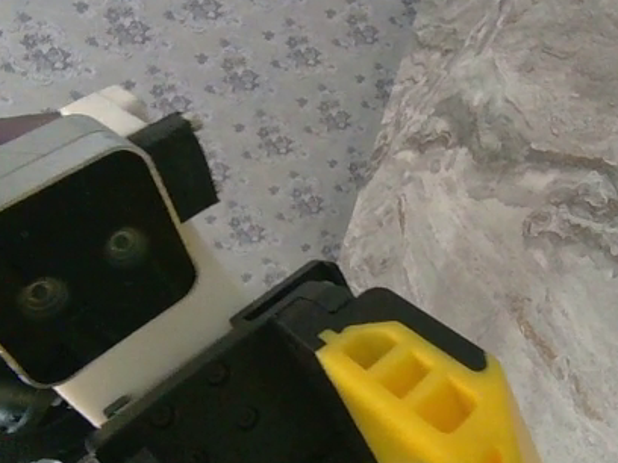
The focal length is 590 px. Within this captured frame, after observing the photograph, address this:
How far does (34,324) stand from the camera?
0.376ft

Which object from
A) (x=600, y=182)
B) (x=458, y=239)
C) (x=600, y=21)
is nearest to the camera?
(x=600, y=182)

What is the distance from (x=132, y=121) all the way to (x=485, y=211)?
0.398m

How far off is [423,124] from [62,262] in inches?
21.56

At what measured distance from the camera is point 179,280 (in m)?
0.136

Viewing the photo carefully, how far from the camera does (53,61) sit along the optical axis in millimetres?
657

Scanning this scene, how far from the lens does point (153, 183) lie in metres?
0.119

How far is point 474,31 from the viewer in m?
0.583

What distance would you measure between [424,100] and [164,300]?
1.787 feet

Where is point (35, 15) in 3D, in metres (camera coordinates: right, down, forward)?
(-0.275, -0.218, 0.646)

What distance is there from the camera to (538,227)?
1.399 feet

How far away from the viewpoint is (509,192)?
466 millimetres

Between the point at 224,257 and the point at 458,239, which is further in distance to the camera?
the point at 224,257

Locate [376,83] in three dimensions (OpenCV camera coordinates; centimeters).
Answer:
(9.0, -19.3, 78.5)

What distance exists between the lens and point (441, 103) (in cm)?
60.1

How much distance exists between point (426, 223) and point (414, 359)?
1.494ft

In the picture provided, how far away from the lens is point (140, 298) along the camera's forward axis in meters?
0.130

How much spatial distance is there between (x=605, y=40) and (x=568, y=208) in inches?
5.06

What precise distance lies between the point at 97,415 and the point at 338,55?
684 mm

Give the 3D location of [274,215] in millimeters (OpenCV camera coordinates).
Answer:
(-41, -19, 759)

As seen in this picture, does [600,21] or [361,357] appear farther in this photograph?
[600,21]

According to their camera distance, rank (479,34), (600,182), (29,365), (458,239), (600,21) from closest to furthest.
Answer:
1. (29,365)
2. (600,182)
3. (600,21)
4. (458,239)
5. (479,34)

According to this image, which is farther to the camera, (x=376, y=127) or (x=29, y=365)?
(x=376, y=127)
